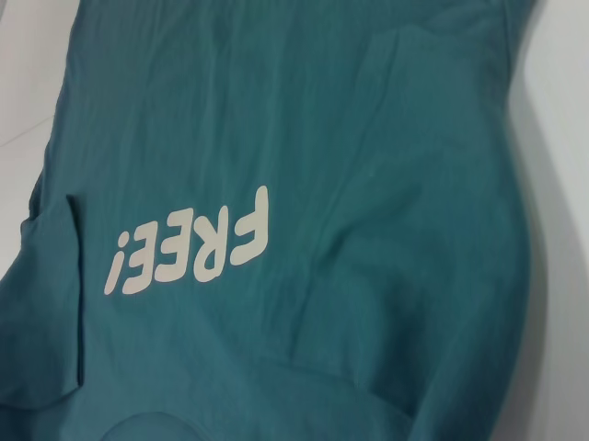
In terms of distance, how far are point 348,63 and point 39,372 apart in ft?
1.152

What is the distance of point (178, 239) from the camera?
0.399m

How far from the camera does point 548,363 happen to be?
214 mm

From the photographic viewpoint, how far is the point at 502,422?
0.219 m

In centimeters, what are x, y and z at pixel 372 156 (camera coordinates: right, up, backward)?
(3.9, 3.5, -29.9)

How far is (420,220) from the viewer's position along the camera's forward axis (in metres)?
0.265

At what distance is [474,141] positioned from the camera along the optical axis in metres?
0.259

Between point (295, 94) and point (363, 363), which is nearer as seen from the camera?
point (363, 363)

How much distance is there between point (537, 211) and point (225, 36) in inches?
11.71

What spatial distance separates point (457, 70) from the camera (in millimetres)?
279

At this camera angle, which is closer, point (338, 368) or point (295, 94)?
point (338, 368)

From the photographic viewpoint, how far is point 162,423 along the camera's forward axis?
13.58 inches

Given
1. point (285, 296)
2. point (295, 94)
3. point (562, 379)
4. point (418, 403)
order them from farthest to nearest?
point (295, 94), point (285, 296), point (418, 403), point (562, 379)

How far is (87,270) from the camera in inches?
18.53

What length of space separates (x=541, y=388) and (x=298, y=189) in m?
0.170

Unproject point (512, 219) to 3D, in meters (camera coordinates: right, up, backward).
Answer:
(0.089, 0.001, -0.237)

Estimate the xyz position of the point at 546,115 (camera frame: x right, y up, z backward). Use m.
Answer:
(0.107, 0.047, -0.244)

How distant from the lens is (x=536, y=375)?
0.215 meters

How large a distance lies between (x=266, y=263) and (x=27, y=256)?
33.0 cm

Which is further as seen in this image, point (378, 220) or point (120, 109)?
point (120, 109)

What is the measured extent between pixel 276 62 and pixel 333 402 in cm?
23.2

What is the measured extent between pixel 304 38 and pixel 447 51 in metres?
0.118

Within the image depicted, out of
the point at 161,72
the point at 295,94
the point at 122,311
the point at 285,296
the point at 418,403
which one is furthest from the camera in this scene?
the point at 161,72
